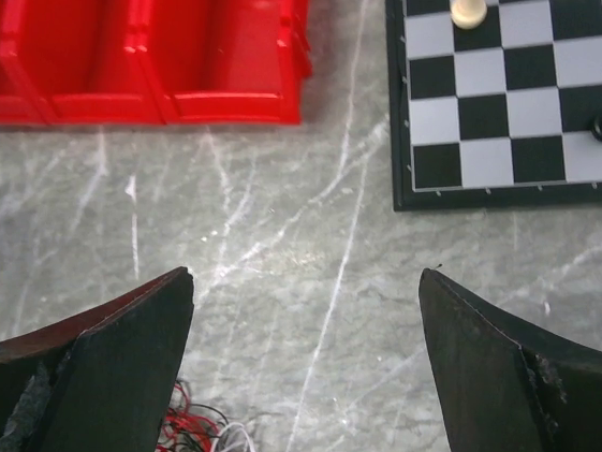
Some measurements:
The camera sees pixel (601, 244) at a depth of 296 mm.
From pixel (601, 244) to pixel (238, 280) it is 282 mm.
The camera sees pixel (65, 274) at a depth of 407 mm.
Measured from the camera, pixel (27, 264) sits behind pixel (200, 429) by 68 mm.
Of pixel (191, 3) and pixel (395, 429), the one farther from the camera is pixel (191, 3).
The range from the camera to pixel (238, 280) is 362 mm.
